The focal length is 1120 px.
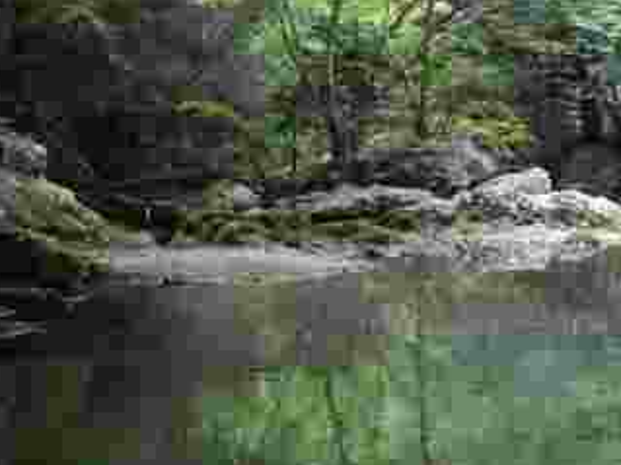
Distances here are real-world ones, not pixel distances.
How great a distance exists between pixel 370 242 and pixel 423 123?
619cm

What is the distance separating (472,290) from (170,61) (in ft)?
31.1

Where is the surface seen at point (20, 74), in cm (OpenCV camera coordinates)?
(-433, -246, 1831)

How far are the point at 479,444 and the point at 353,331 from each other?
335 centimetres

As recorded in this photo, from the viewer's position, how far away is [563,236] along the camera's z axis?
50.6 ft

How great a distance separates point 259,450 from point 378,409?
95 centimetres

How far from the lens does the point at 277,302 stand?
10380mm

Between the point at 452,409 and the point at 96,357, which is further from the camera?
the point at 96,357

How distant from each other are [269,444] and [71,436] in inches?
37.7

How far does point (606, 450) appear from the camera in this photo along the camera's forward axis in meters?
5.18

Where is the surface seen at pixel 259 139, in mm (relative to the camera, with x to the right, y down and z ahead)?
(-819, -1645, 19995)

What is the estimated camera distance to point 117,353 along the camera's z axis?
790 cm

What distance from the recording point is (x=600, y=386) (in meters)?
6.51

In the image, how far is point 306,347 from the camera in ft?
26.5

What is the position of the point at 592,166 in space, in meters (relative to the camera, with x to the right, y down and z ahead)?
(6.30, -1.46, 24.40)

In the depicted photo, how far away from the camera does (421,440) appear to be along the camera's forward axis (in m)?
5.50

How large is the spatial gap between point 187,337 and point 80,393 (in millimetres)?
1950

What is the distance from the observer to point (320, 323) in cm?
913

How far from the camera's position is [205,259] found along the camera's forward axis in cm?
1296
